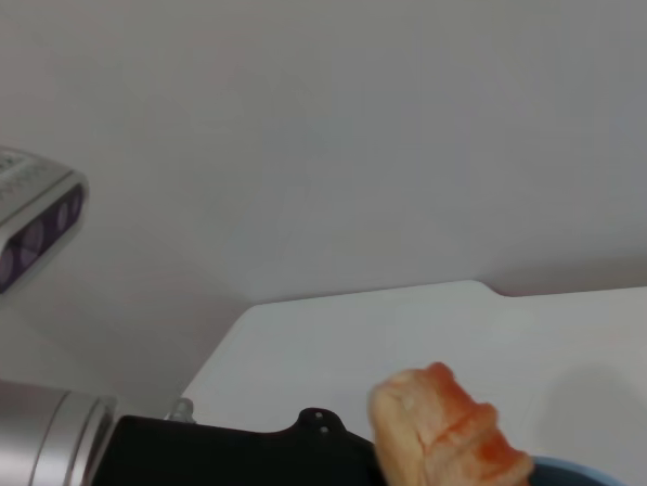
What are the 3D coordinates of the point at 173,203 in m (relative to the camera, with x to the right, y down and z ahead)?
(-0.160, -0.042, 0.709)

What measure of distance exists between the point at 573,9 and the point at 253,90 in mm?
252

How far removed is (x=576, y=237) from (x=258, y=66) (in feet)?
0.83

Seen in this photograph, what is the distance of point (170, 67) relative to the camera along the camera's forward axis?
53.3 cm

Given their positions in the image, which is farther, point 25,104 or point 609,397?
point 25,104

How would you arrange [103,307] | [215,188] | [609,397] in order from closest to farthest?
[609,397] < [215,188] < [103,307]

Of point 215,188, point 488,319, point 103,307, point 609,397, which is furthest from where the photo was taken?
point 103,307

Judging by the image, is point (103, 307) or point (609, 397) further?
point (103, 307)

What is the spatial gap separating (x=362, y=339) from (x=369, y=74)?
258mm

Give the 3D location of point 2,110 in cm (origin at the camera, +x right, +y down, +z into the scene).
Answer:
(-34.9, -14.5, 73.0)

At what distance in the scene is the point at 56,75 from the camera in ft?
2.07

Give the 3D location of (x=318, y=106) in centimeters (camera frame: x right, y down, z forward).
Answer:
(-0.4, -10.0, 47.9)

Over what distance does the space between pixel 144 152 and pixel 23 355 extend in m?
0.69

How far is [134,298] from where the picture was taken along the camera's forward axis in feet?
3.21

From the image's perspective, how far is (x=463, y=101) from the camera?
1.333ft

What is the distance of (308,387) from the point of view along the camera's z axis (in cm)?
59.8

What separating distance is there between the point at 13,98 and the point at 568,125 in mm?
573

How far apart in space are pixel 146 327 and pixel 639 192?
833mm

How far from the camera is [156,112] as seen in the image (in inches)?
23.40

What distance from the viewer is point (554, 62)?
0.35 meters

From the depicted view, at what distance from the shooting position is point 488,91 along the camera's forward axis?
0.39 meters

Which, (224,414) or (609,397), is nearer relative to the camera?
(609,397)

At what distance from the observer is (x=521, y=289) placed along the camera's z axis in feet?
1.70
